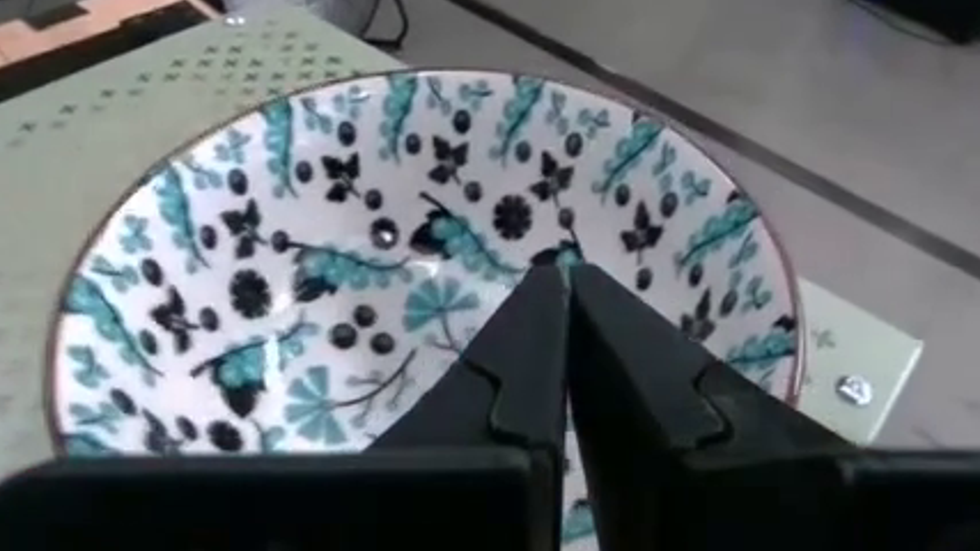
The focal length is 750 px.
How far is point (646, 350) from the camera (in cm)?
7.6
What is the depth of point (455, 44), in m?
2.391
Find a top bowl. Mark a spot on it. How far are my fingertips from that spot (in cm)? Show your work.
Where the fingertips would meet: pixel (571, 294), depth ≈ 10.9 cm
Top bowl: pixel (299, 267), depth ≈ 16.9 cm
Ahead = object depth − fingertip depth = 16.9 − 10.9 = 6.0 cm
Right of the fingertips ≈ -5.6 cm
Down from the fingertips ≈ 0.4 cm
Straight-line distance = √(ahead² + right² + down²) = √(6.0² + (-5.6)² + 0.4²) = 8.2 cm
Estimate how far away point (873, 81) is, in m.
2.325
